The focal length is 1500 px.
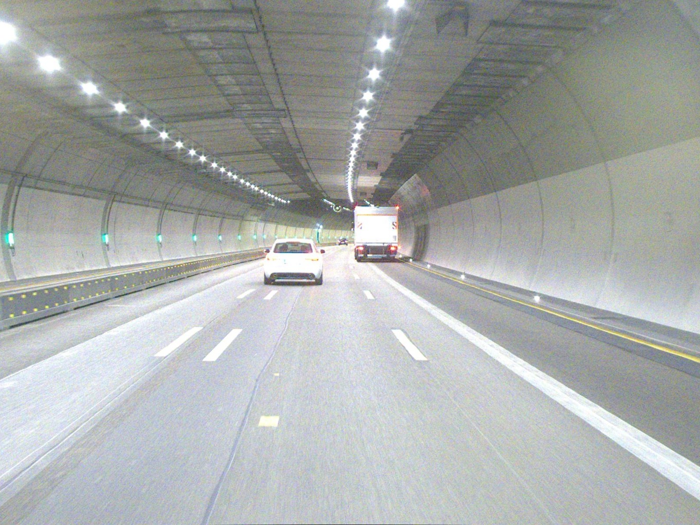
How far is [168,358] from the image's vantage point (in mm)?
18635

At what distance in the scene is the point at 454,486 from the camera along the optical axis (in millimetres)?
9158

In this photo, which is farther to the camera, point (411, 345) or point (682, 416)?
point (411, 345)

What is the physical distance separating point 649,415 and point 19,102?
27250mm

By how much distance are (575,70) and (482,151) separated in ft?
73.3

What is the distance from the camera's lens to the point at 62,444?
426 inches

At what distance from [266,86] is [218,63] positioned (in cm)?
539

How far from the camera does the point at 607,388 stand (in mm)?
15362

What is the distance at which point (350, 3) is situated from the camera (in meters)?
24.0

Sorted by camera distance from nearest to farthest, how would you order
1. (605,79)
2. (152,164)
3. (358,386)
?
(358,386) < (605,79) < (152,164)

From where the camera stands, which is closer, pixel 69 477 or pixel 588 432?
pixel 69 477

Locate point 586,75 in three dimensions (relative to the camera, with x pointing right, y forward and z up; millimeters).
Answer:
(4555, 28948, 3590)

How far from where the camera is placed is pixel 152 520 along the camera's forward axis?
26.4 feet

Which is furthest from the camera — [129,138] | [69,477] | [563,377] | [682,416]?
[129,138]

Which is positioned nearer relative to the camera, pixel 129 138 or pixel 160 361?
pixel 160 361

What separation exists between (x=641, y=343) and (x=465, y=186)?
146 feet

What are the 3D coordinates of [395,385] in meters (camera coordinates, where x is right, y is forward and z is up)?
(0.47, 15.46, -1.25)

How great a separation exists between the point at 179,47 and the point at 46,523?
22514 millimetres

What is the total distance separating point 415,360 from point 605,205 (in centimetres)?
1538

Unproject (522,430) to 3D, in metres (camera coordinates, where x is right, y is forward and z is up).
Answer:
(1.36, 11.82, -1.31)

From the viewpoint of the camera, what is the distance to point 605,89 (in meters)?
28.1

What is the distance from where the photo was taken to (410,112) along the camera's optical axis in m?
44.4

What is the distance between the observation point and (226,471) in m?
9.58
